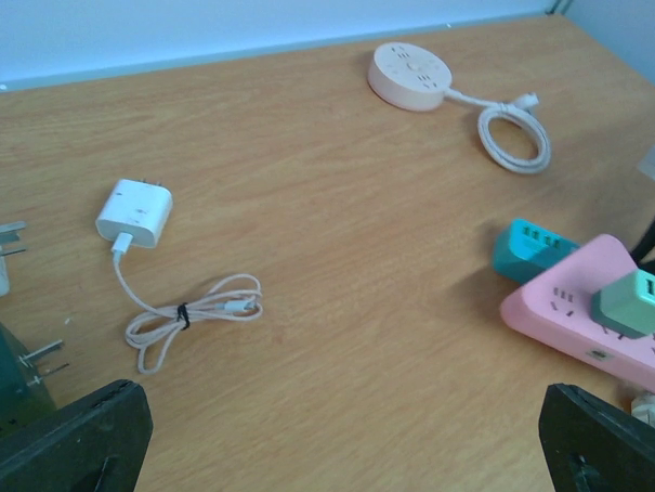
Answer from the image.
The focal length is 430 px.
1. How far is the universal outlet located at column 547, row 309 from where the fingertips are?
Around 26.2 cm to the universal outlet located at column 547, row 309.
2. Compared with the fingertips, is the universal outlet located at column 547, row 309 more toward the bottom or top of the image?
The universal outlet located at column 547, row 309 is closer to the top edge than the fingertips.
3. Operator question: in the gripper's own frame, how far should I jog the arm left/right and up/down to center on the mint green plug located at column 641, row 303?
To center the mint green plug located at column 641, row 303 on the tool axis, the gripper moves 19.3 cm to the right and 7.6 cm down.
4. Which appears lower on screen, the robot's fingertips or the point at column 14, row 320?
In the image, the robot's fingertips appear lower than the point at column 14, row 320.
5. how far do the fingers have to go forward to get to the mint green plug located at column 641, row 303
Still 16.6 cm.
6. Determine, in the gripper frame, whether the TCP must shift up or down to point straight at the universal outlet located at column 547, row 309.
In the tool frame, the vertical direction toward the universal outlet located at column 547, row 309 is down.
